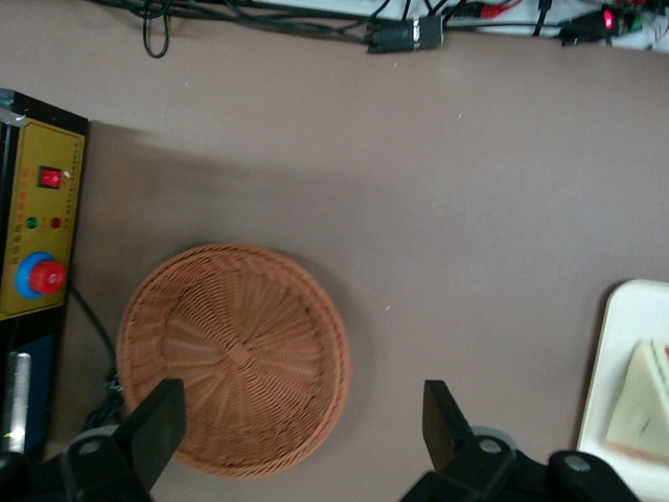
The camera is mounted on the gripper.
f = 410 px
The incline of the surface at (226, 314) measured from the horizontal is 3 degrees.
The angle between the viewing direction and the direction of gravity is 6 degrees.
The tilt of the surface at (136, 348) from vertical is 31 degrees.
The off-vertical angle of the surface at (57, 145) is 3 degrees.
